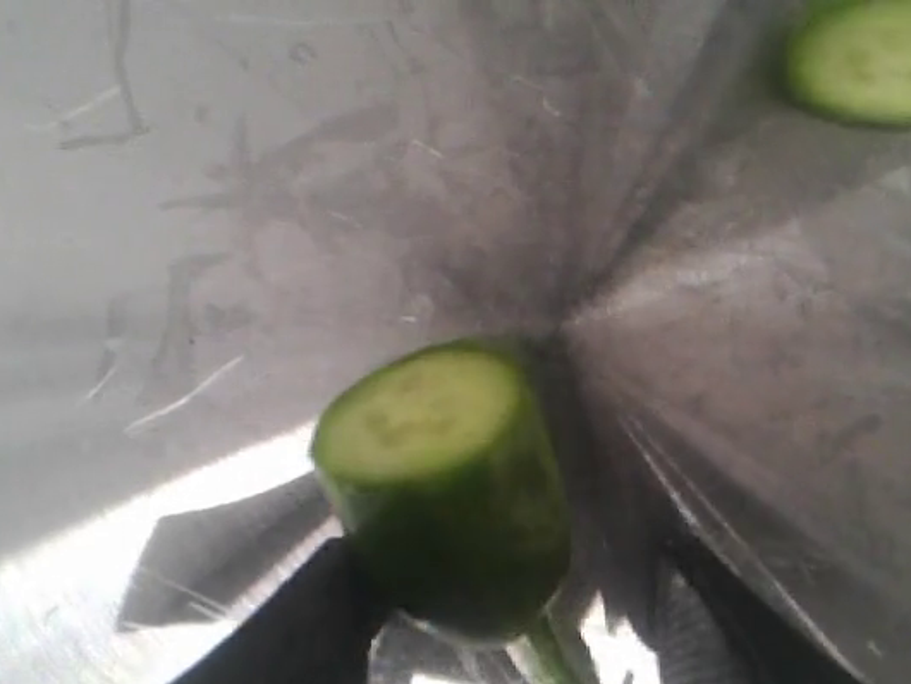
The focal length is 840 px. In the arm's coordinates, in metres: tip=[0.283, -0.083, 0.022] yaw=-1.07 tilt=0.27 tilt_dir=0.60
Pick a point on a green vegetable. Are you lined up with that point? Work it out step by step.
Green vegetable: pixel (447, 497)
Going straight down, the gripper lands at: (515, 599)
Gap right in the picture ~ -0.007 m
Gap up in the picture ~ 0.020 m
Picture right, in the arm's axes = (cos(yaw), sin(yaw)) = (cos(-1.07), sin(-1.07)) = (0.480, -0.877)
Picture up, in the arm's axes = (-sin(yaw), cos(yaw)) = (0.877, 0.480)
Move = gap right * picture right + gap up * picture up = -0.007 * (0.480, -0.877) + 0.020 * (0.877, 0.480) = (0.014, 0.016) m
New position = tip + move = (0.283, -0.083) + (0.014, 0.016) = (0.297, -0.067) m
Length of the move = sqrt(0.014**2 + 0.016**2) = 0.021 m
Lined up (within 0.02 m)? 0.021 >= 0.02, so no
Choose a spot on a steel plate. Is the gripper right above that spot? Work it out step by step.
Steel plate: pixel (213, 207)
Going straight down, the gripper lands at: (515, 599)
Gap right in the picture ~ -0.043 m
Gap up in the picture ~ 0.055 m
Picture right, in the arm's axes = (cos(yaw), sin(yaw)) = (cos(-1.07), sin(-1.07)) = (0.480, -0.877)
Picture up, in the arm's axes = (-sin(yaw), cos(yaw)) = (0.877, 0.480)
Move = gap right * picture right + gap up * picture up = -0.043 * (0.480, -0.877) + 0.055 * (0.877, 0.480) = (0.028, 0.064) m
New position = tip + move = (0.283, -0.083) + (0.028, 0.064) = (0.311, -0.019) m
Length of the move = sqrt(0.028**2 + 0.064**2) = 0.070 m
Lined up (within 0.02 m)? 0.070 >= 0.02, so no
